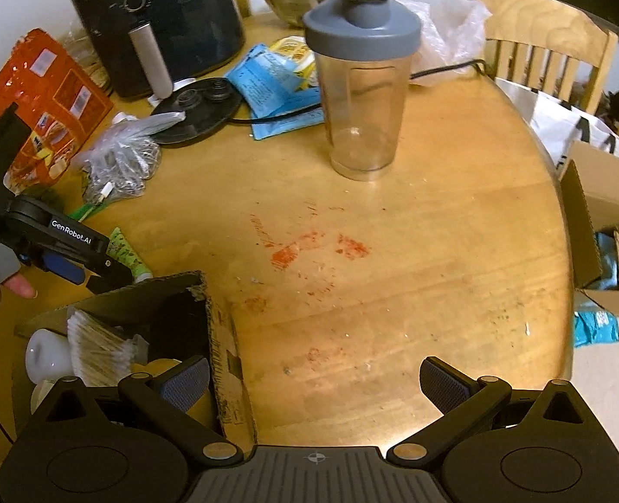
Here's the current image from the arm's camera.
(1) Does the camera see the spot at pixel (127, 204) from a shorter distance than the spot at pixel (324, 379)? Return a boolean.
Solution: false
(2) How far apart are the spot at pixel (247, 64) and the spot at pixel (324, 379) in real space, point to point? A rough figure will do.
Solution: It comes to 0.42m.
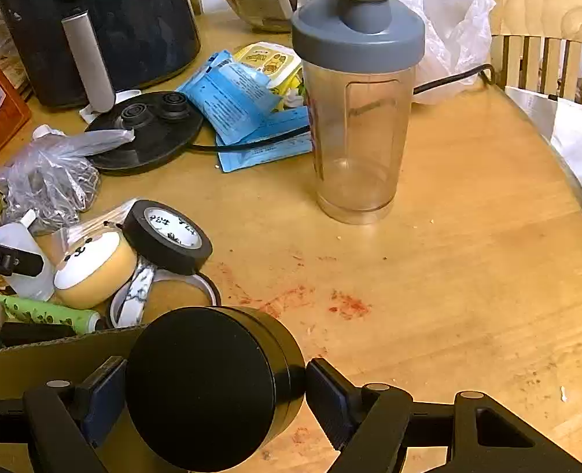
(3) Does the camera see the spot at pixel (80, 118) from a shorter distance than the spot at pixel (306, 24)? Return a boolean.
Solution: false
(4) How far apart are the spot at pixel (265, 176) and the spot at pixel (80, 118) in real space, point to point? A rough figure will do.
Solution: It comes to 0.31m.
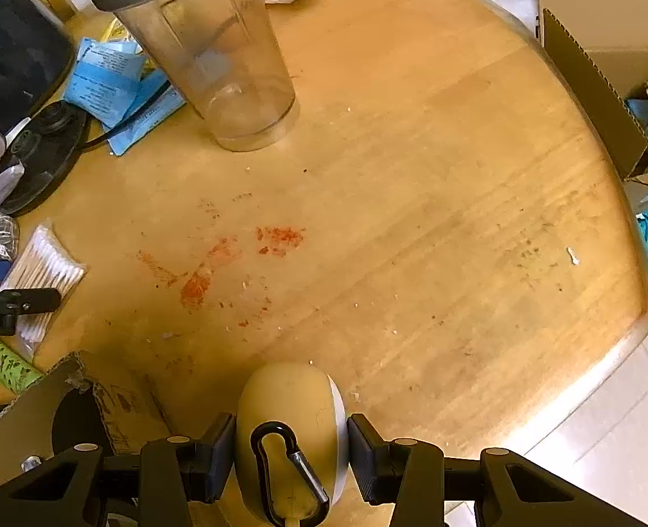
(5) How far apart are the spot at pixel (110, 53) and the spot at pixel (265, 228) in real space, point to point? A rough figure will do.
Solution: It comes to 0.26m.
